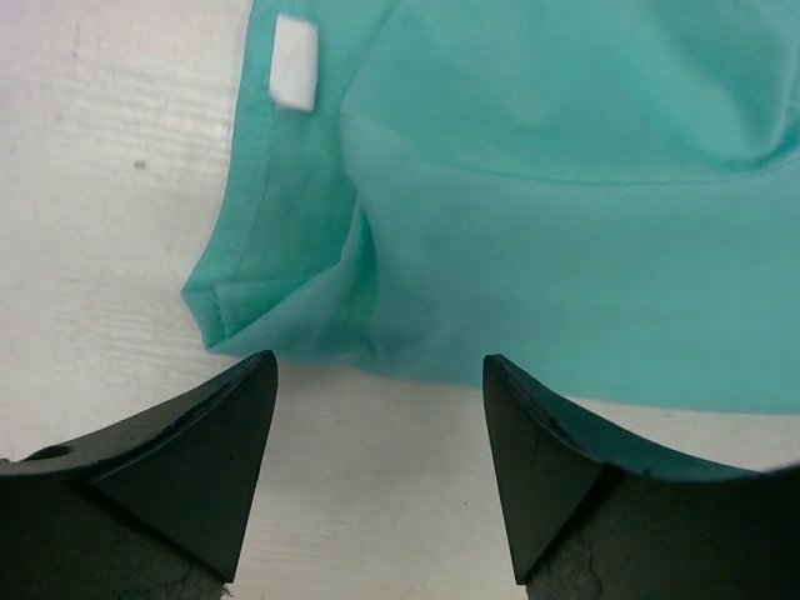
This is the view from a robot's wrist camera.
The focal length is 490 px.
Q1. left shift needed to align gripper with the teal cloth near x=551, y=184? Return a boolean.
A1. false

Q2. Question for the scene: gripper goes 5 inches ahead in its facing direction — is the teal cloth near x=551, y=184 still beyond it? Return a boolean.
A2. false

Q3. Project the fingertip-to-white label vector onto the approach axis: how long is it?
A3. about 3.2 inches

